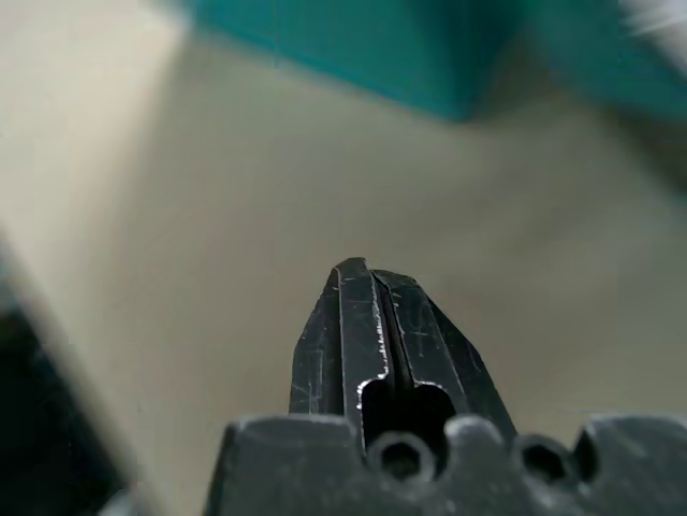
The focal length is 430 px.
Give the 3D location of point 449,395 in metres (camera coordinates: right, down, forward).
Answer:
(0.015, 0.019, 0.059)

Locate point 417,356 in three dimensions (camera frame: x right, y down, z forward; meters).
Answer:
(0.011, 0.015, 0.064)

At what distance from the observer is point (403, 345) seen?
65 millimetres

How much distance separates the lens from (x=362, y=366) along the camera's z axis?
2.39 inches

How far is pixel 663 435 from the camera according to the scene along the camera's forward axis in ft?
0.15

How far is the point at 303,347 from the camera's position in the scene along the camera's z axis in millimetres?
65

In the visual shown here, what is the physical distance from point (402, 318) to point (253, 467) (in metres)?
0.04

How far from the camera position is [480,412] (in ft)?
0.19

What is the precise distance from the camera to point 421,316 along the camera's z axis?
0.232 feet

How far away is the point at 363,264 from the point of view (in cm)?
8.2

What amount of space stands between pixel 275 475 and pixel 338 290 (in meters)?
0.04

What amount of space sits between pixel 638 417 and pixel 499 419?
1.6 cm

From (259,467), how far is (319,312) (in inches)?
1.29

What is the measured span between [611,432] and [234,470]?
0.04 m

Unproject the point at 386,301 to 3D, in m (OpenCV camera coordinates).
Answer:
(0.008, 0.007, 0.074)

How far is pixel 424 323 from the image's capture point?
0.07m

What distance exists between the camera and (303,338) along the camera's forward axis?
0.07 m
